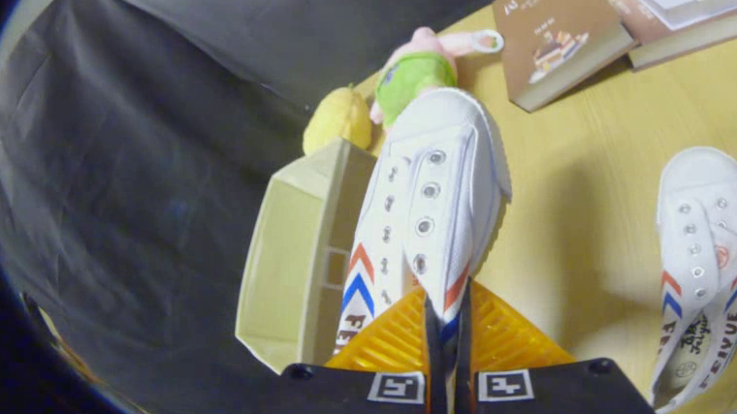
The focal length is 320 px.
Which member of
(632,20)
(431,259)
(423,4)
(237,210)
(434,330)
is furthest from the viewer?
(237,210)

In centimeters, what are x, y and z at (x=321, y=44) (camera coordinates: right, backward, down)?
(-15.9, -77.9, -50.6)

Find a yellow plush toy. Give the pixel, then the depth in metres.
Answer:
(337, 119), 0.579 metres

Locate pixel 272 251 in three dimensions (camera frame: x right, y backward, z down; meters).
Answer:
(-0.136, -0.431, 0.073)

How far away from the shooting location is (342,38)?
75.0 cm

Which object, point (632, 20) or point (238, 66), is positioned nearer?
point (632, 20)

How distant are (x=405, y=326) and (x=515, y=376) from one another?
0.050 meters

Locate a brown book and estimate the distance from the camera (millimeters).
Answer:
(559, 32), 254 millimeters

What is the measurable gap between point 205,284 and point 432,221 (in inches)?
32.75

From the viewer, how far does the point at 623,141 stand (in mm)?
226

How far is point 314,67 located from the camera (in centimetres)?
86.5

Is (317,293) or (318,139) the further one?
(318,139)

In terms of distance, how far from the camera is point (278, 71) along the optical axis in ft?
2.941

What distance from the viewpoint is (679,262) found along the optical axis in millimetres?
136

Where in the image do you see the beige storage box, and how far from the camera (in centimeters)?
[298, 260], 45.4 centimeters

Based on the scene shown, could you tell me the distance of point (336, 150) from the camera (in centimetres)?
30.7

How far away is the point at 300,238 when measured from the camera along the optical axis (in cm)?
46.3

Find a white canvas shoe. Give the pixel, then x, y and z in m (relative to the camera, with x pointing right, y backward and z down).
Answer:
(429, 201), at (0.027, -0.139, -0.003)

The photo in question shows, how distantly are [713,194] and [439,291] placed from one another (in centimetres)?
20.7

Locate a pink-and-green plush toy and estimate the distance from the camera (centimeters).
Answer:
[424, 63], 38.5 centimeters

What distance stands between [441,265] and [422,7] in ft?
2.479

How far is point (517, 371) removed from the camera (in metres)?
0.068
